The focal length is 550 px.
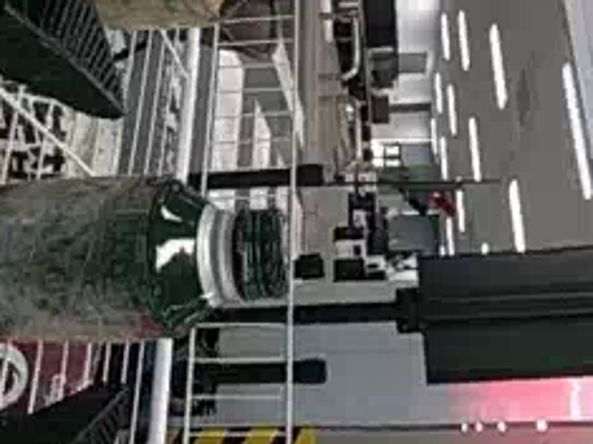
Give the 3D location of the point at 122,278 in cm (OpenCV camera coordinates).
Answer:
(-6.2, 2.1, 19.9)

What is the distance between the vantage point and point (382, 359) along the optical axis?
6.495 feet

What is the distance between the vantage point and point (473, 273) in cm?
136.4

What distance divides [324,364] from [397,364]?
553mm

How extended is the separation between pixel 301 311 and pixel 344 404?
76.9cm

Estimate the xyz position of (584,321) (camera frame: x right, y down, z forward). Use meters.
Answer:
(0.708, 0.245, 1.281)

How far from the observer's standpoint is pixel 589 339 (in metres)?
1.28

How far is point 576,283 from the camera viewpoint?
1.29 metres

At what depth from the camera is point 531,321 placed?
4.215 feet

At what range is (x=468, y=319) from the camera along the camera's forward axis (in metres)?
1.26

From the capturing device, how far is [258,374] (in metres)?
1.54

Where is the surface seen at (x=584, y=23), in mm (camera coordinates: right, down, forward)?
(275, -189, 510)

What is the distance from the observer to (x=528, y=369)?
50.60 inches

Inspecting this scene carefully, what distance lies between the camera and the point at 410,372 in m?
1.94
